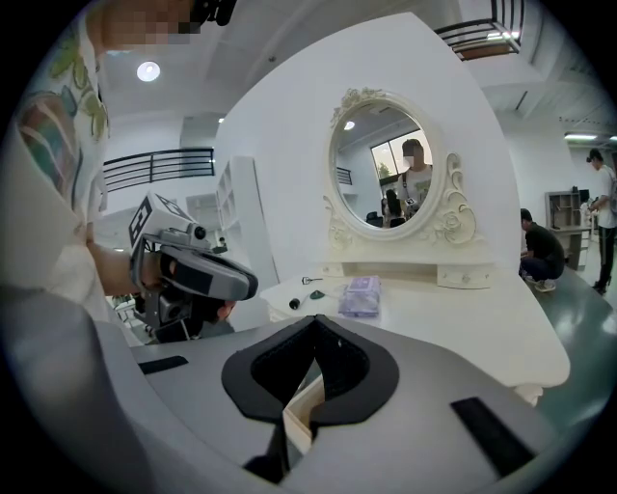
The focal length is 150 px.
Between point (278, 294) and point (328, 215), how much farther out is the latter? (Unit: meters) Answer in a sentence.
The depth of point (328, 215) exceeds that of point (278, 294) by 0.161 m.
What distance separates point (259, 254) from the camera? (Unit: meters) Answer in a sentence.
The distance between the camera and point (259, 254) comes out to 1.359 m.
Now determine: point (185, 297) or point (252, 266), which is farther from the camera? Answer in a sentence.
Out of point (185, 297) and point (252, 266), the one further from the camera is point (252, 266).
